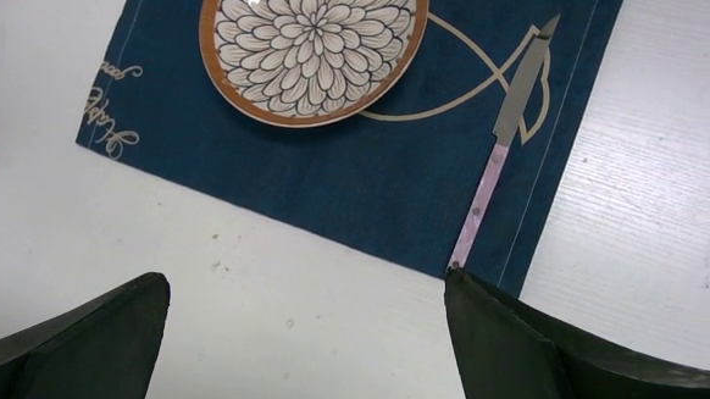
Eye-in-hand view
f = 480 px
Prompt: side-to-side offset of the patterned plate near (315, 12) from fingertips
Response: Right: 0.001 meters.

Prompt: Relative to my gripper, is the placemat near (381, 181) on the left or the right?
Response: Right.

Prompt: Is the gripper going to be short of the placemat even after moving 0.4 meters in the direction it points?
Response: No.

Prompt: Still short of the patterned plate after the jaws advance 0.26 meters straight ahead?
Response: Yes.

